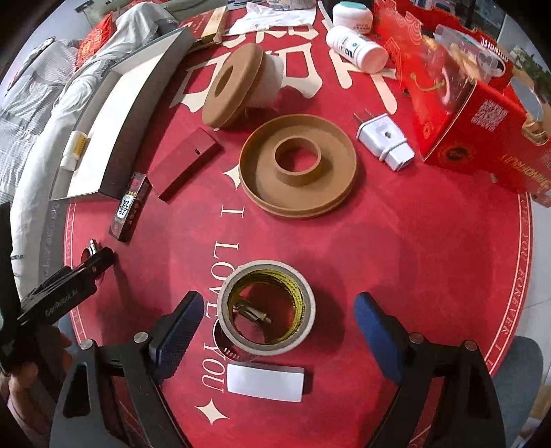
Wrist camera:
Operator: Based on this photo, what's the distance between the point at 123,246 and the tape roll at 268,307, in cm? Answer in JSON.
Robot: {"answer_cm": 15.0}
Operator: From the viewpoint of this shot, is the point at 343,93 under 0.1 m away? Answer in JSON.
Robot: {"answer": false}
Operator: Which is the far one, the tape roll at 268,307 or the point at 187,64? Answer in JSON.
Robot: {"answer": "point at 187,64"}
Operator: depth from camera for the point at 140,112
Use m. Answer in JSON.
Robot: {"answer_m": 0.170}
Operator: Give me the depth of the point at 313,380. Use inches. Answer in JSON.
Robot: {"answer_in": 4.6}
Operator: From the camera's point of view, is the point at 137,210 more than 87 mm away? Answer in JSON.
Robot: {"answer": true}
